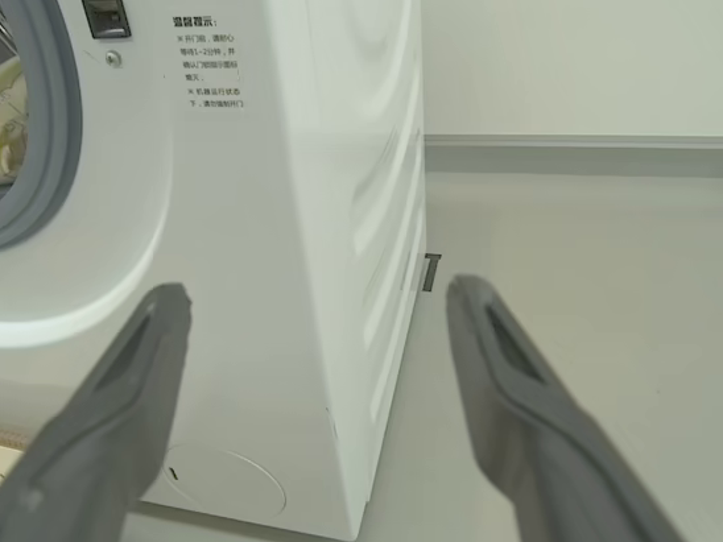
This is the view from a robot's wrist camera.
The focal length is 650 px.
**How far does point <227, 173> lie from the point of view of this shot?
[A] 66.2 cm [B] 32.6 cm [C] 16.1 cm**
B

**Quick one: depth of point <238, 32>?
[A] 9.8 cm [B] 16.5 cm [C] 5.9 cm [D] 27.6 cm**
D

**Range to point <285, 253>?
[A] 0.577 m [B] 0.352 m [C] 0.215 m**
B

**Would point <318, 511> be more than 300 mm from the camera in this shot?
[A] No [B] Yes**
B

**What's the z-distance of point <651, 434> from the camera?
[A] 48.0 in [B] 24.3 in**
B

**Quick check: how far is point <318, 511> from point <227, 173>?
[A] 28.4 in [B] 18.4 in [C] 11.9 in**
C

